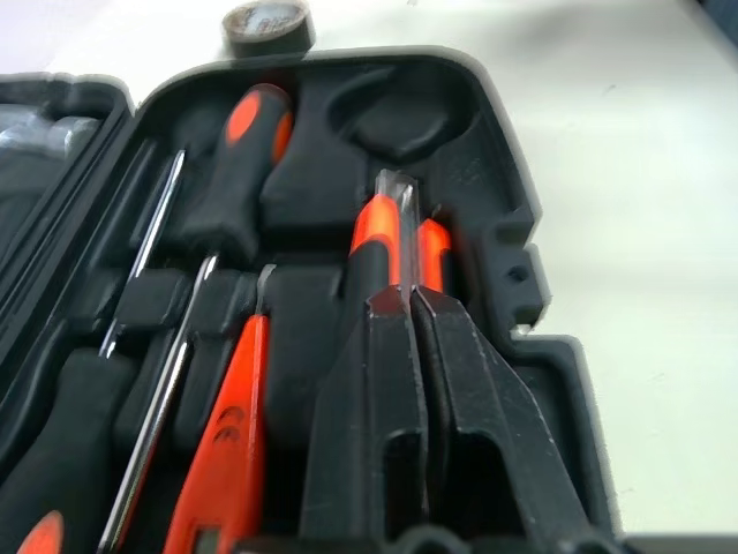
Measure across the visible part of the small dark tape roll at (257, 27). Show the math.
Actual size ≈ 4.9 cm
Endpoints: (224, 31), (312, 23)
Size in pixels = √((312 − 224)² + (31 − 23)²) = 88 px
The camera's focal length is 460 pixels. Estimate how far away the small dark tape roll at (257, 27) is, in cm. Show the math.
Distance from the camera = focal length × actual size / size in pixels = 460 × 4.9 / 88 = 25.6 cm
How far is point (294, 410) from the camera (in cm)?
10.4
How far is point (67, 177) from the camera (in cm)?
15.8
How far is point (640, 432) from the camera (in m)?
0.111
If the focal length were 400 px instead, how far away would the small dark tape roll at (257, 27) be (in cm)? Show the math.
Distance from the camera = focal length × actual size / size in pixels = 400 × 4.9 / 88 = 22.3 cm
